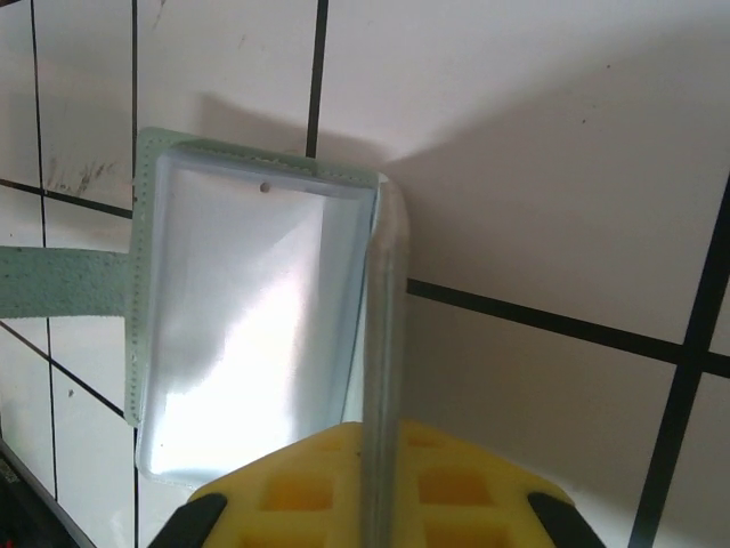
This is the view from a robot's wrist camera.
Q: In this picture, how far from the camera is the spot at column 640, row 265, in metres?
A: 0.086
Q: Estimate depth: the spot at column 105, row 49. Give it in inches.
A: 7.5
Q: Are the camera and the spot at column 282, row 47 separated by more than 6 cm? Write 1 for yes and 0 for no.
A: 1
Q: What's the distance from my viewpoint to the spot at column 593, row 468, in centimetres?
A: 9.5
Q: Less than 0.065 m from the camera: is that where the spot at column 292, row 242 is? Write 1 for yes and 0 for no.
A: 0
